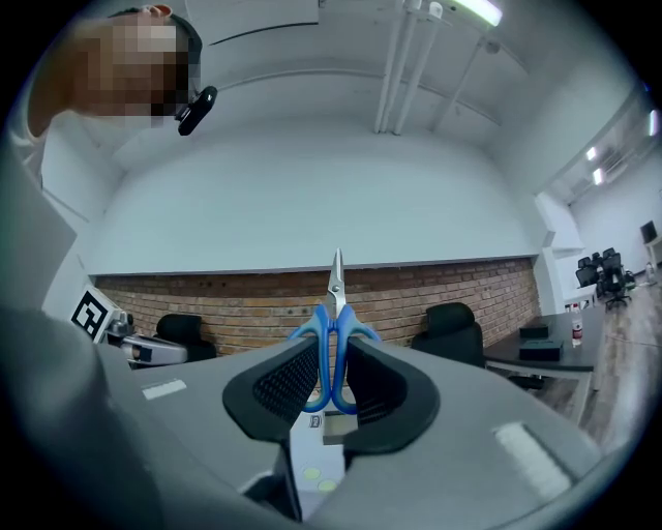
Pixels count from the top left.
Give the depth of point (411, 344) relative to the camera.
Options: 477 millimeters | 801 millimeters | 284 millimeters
801 millimeters
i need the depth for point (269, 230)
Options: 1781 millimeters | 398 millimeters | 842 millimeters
842 millimeters
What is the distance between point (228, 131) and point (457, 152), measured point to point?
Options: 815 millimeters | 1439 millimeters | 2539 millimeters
2539 millimeters
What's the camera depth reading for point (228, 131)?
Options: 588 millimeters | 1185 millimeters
1185 millimeters
